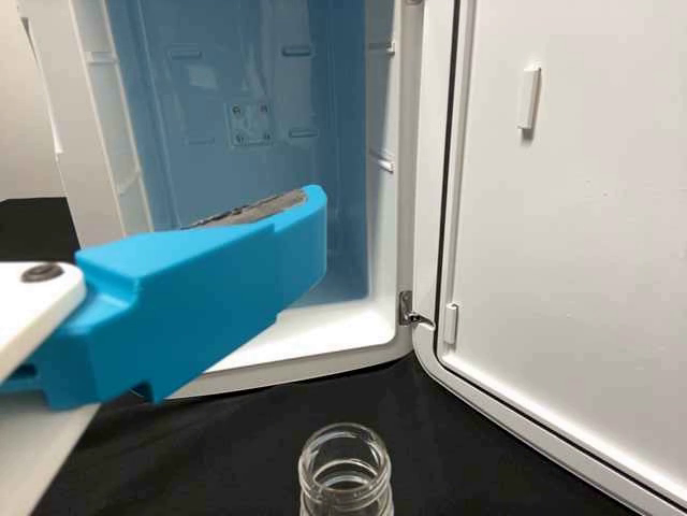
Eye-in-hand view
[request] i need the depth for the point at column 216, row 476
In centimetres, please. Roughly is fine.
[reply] approximately 34 centimetres
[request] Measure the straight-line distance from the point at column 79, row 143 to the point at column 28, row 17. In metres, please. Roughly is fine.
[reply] approximately 0.08 metres
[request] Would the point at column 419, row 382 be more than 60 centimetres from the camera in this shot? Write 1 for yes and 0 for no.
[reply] 0
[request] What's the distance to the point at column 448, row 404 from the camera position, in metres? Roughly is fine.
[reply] approximately 0.39 metres
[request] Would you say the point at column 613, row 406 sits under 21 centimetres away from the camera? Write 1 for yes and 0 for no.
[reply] 0
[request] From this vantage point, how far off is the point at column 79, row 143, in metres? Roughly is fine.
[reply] approximately 0.31 metres
